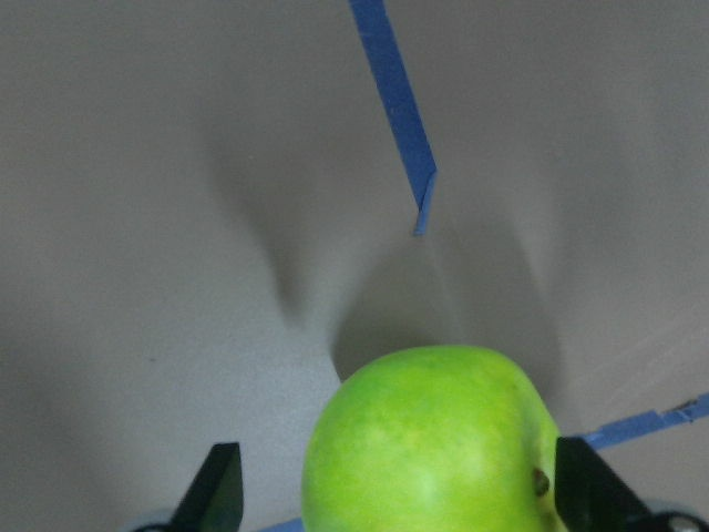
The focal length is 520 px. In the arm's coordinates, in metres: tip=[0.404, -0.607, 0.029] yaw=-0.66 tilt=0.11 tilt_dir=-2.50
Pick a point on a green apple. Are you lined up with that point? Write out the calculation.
Green apple: at (434, 440)
Spot straight below the gripper: (394, 451)
Error right in the picture ≈ 0.010 m
Error up in the picture ≈ 0.020 m
Picture right, in the arm's axes = (cos(yaw), sin(yaw)) = (cos(-0.66), sin(-0.66)) = (0.790, -0.613)
Picture up, in the arm's axes = (-sin(yaw), cos(yaw)) = (0.613, 0.790)
Move = error right × picture right + error up × picture up = 0.010 × (0.790, -0.613) + 0.020 × (0.613, 0.790) = (0.020, 0.010) m
Target = tip + move = (0.404, -0.607) + (0.020, 0.010) = (0.424, -0.597) m
Distance to move = √(0.020² + 0.010²) = 0.022 m
Lined up (within 0.02 m)? 0.022 ≥ 0.02, so no
